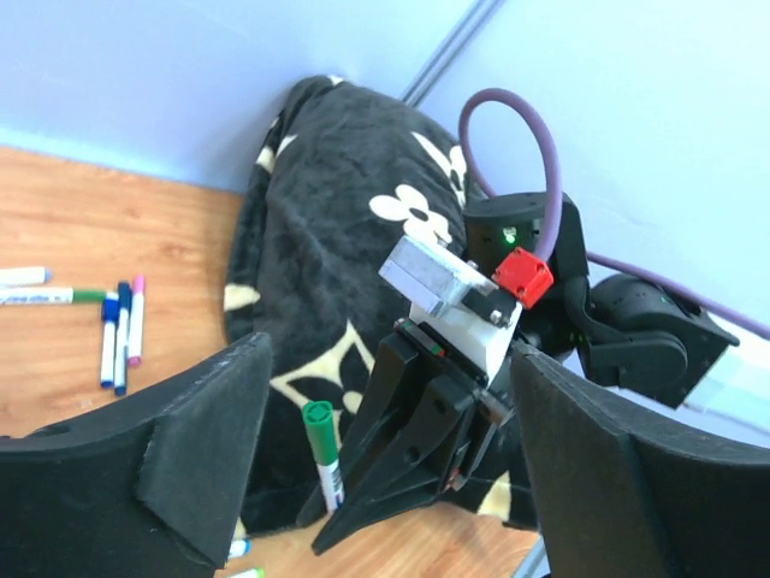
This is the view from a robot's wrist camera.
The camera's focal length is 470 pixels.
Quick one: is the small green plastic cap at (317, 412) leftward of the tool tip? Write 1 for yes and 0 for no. 1
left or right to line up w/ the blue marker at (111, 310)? Left
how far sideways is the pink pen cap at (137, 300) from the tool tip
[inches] 10.9 in left
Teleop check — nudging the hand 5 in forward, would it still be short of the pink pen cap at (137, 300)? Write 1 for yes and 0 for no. 1
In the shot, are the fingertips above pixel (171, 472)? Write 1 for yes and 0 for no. 1
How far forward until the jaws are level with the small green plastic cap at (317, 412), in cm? 0.6 cm
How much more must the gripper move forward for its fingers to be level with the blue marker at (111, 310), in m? 0.200 m
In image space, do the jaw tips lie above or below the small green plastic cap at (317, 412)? Above
